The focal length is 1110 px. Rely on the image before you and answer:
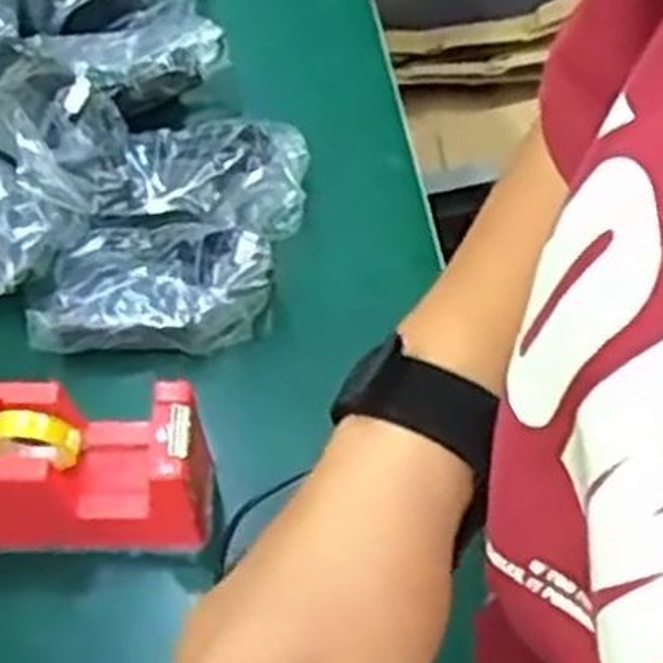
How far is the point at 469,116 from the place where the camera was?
1024mm

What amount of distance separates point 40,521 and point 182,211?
0.605 feet

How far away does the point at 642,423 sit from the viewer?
22.1 cm

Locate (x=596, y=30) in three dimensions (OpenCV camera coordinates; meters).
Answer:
(0.074, -0.085, 0.316)

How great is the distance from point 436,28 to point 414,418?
2.862ft

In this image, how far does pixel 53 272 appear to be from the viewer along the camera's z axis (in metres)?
0.585

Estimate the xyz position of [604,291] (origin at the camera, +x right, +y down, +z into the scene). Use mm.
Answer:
(56, -8, 231)

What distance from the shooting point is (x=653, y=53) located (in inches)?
9.11

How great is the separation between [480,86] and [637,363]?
0.845 metres

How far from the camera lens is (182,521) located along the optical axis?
0.496 metres

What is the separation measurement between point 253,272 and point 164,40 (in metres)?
0.181

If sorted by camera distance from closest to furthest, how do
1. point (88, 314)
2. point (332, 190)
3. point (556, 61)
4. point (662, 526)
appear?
point (662, 526) → point (556, 61) → point (88, 314) → point (332, 190)

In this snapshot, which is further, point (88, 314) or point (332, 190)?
point (332, 190)

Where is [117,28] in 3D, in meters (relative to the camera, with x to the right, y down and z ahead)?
(-0.130, -0.185, 0.674)

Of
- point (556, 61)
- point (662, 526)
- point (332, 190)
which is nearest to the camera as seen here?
point (662, 526)

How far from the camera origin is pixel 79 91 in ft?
1.877

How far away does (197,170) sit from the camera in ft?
1.978

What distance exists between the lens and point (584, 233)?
24.3 centimetres

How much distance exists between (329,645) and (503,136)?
81.3cm

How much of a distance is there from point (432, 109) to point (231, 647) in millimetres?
806

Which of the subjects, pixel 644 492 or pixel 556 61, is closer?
pixel 644 492

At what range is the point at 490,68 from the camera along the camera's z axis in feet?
3.375
